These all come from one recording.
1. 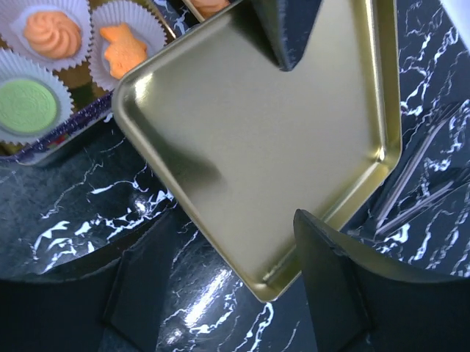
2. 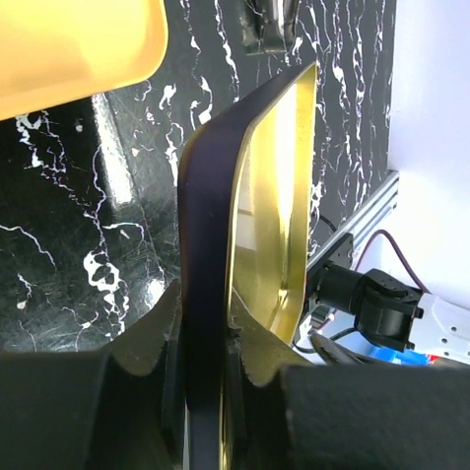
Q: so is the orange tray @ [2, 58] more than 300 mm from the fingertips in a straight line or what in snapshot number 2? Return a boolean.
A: False
